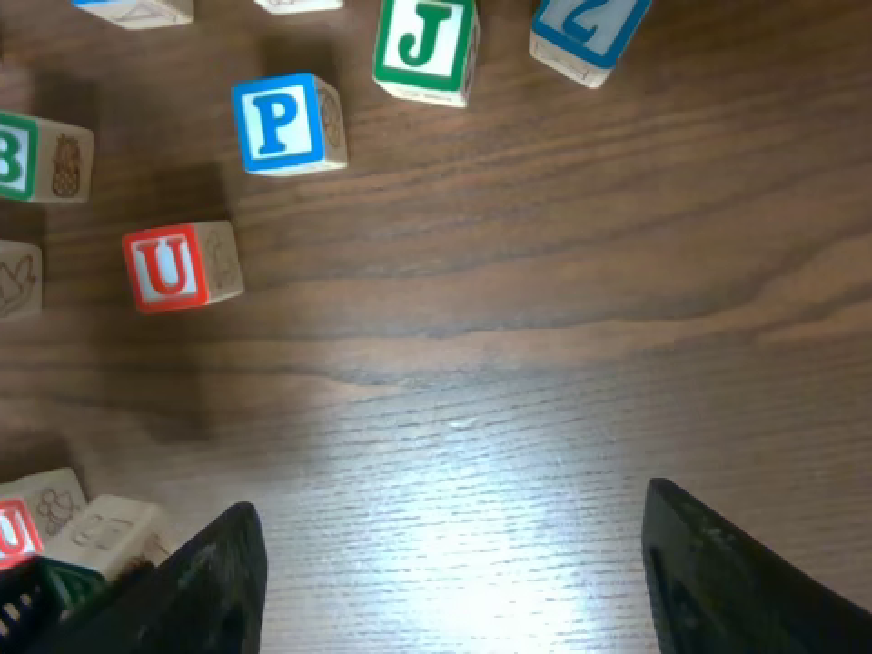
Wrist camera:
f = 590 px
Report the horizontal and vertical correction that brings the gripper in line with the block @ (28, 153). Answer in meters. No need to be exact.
left 0.15 m; up 0.04 m
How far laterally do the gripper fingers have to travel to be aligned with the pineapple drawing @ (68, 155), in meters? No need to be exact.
left 0.15 m
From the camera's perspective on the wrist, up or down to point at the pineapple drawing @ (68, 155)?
up
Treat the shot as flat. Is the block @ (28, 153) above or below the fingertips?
above
